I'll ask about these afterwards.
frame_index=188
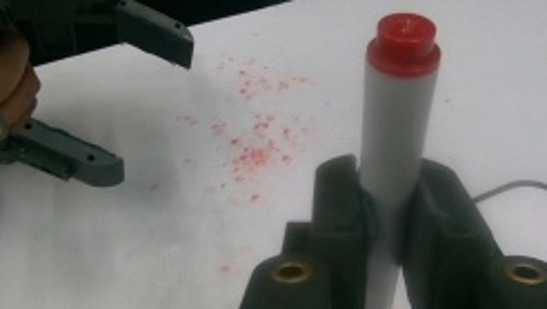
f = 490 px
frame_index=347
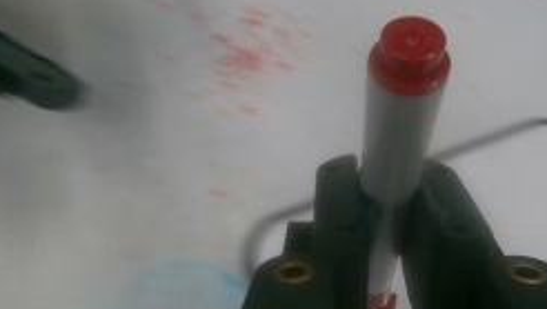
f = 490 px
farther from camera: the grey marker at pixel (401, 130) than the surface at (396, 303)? No.
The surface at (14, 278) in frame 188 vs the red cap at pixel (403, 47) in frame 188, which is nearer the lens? It's the red cap at pixel (403, 47) in frame 188.
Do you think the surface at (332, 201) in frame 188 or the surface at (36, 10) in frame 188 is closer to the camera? Closer: the surface at (332, 201) in frame 188
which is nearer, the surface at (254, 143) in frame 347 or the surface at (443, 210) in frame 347 It's the surface at (443, 210) in frame 347.
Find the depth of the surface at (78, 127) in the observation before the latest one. Maybe 329 mm.
